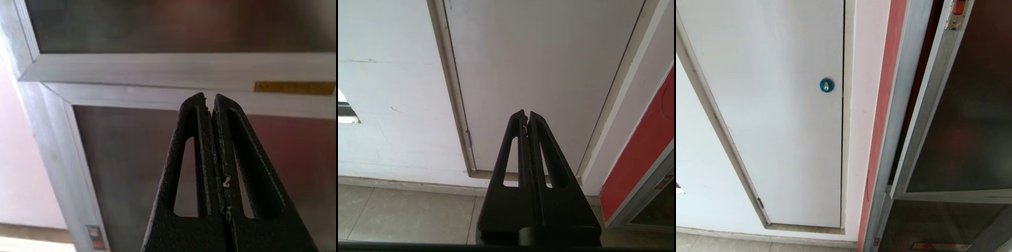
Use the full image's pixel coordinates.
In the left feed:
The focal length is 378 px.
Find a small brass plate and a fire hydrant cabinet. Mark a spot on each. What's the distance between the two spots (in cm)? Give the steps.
Small brass plate: at (295, 87), depth ≈ 42.3 cm
Fire hydrant cabinet: at (327, 65), depth ≈ 39.9 cm
Difference in the image plane ≈ 3.4 cm
Depth difference = 42.3 - 39.9 = 2.4 cm
Straight-line distance = √(difference in the image plane² + depth difference²) = √(3.4² + 2.4²) = 4.2 cm
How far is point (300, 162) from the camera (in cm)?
50.6
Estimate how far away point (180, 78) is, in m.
0.436
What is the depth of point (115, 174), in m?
0.574
